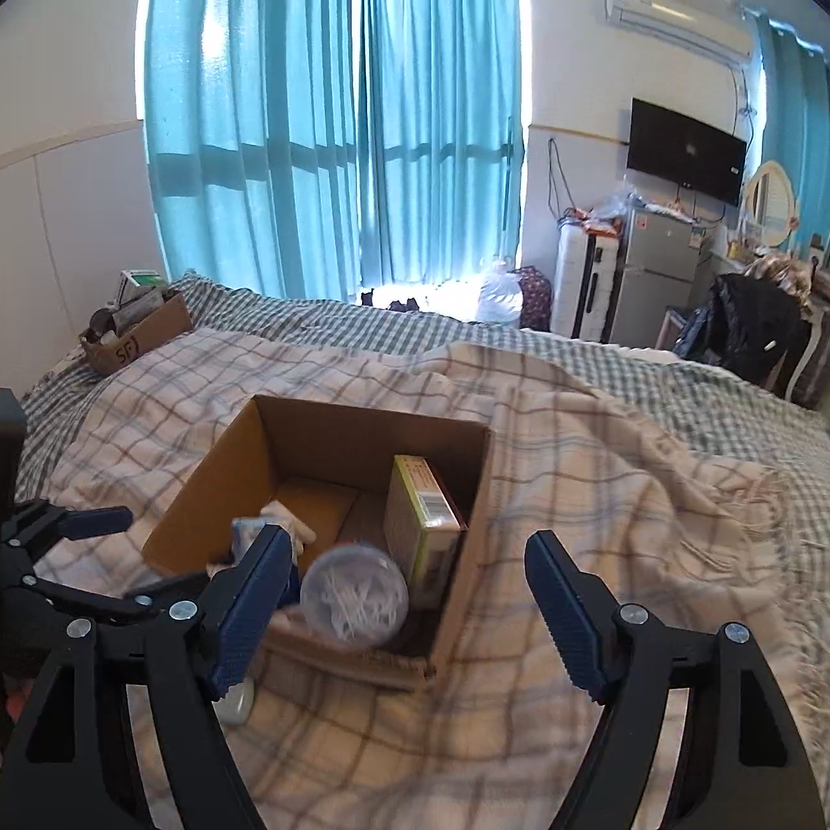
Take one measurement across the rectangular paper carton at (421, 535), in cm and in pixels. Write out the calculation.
Real size ≈ 10.6 cm
Edge pixels: (411, 610), (431, 470)
Size in pixels = √((431 − 411)² + (610 − 470)²) = 141 px
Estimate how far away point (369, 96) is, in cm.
167.7
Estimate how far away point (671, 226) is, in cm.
140.5
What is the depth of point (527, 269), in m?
1.955
